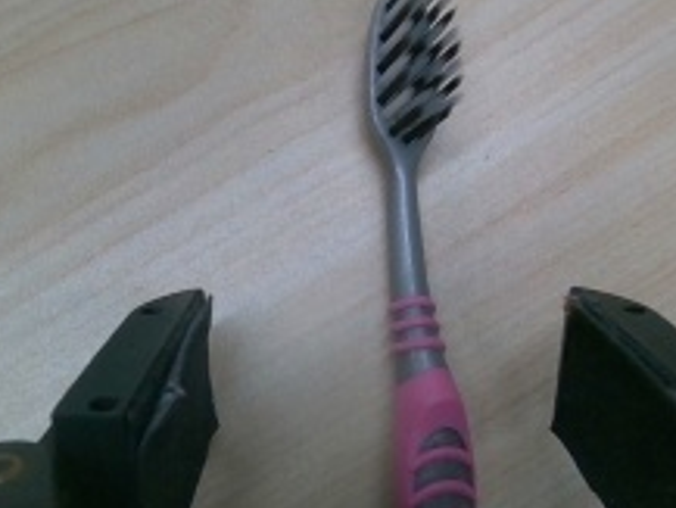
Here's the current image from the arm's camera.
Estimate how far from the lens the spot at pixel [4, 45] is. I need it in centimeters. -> 12.6 centimeters
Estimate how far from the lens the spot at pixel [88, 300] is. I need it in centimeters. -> 11.7 centimeters
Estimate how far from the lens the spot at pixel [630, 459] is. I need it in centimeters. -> 7.8 centimeters
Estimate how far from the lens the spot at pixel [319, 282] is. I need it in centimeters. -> 12.1 centimeters
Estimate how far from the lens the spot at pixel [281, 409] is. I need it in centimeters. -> 11.5 centimeters
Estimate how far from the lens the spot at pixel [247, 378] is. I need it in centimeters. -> 11.6 centimeters
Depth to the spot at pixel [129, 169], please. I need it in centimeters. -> 12.3 centimeters
